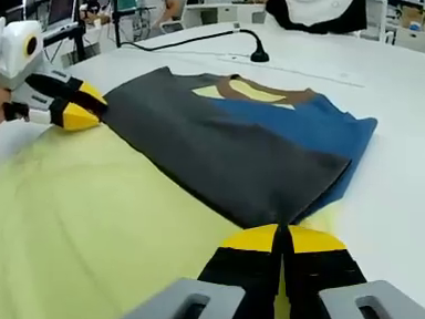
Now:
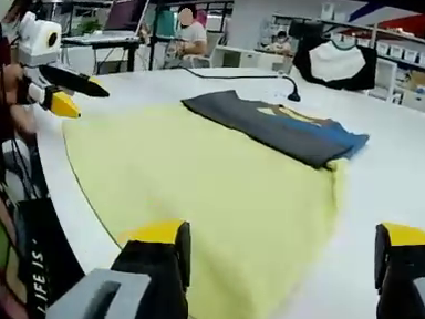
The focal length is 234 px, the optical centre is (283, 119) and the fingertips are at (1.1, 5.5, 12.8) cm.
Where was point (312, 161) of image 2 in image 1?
[263, 221]
